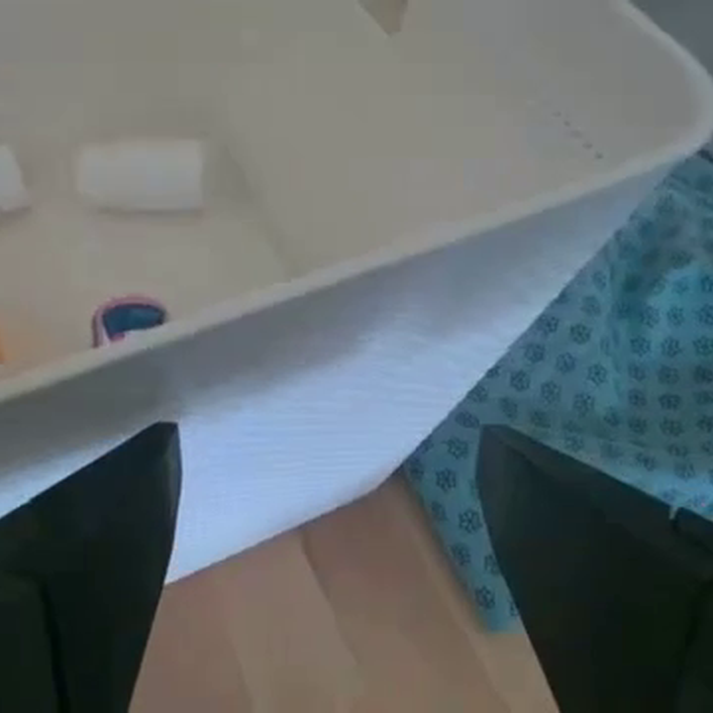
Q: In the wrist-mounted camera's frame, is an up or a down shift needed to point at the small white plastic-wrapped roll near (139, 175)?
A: up
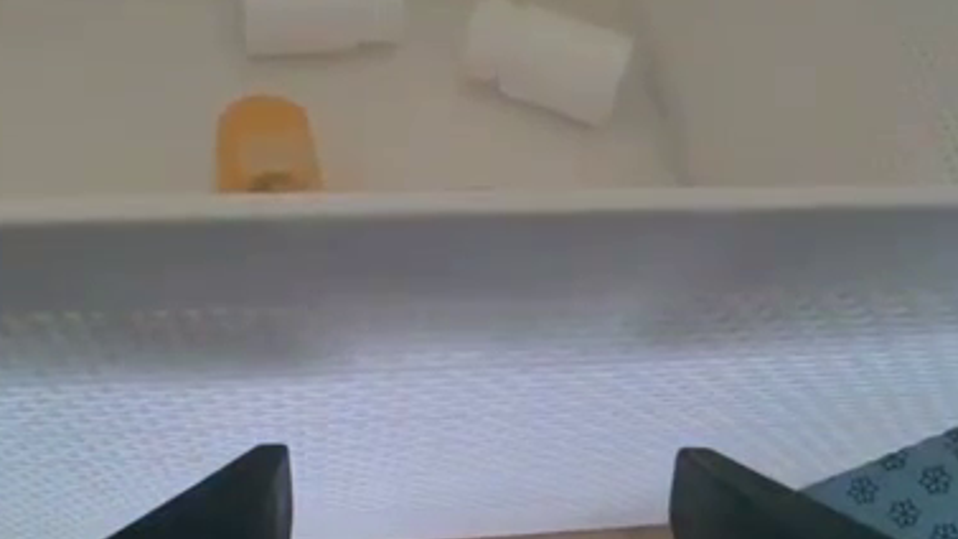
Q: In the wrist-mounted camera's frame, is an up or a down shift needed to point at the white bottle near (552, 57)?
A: up
